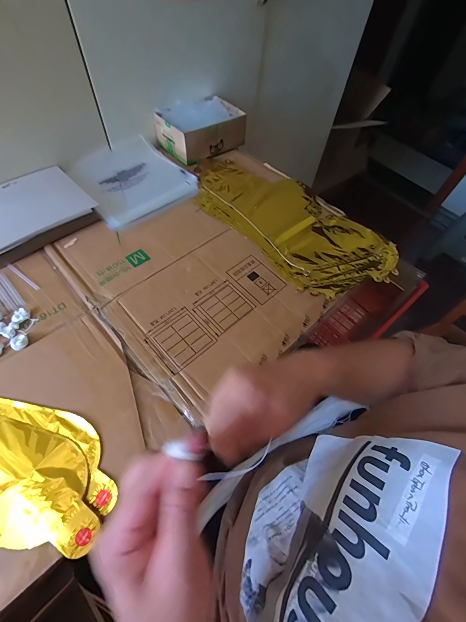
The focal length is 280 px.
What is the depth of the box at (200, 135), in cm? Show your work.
Endpoints: (159, 143), (245, 113)
Actual size ≈ 22.0 cm
Size in pixels = √((245 - 159)² + (143 - 113)²) = 91 px
Depth = focal length · actual size / size in pixels = 280 · 22.0 / 91 = 67.7 cm
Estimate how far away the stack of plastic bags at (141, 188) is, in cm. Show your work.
Endpoints: (102, 217), (195, 175)
Actual size ≈ 22.0 cm
Size in pixels = √((195 - 102)² + (217 - 175)²) = 102 px
Depth = focal length · actual size / size in pixels = 280 · 22.0 / 102 = 60.4 cm
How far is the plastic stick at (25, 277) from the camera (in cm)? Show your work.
Endpoints: (8, 265), (39, 289)
Actual size ≈ 6.4 cm
Size in pixels = √((39 - 8)² + (289 - 265)²) = 39 px
Depth = focal length · actual size / size in pixels = 280 · 6.4 / 39 = 45.9 cm
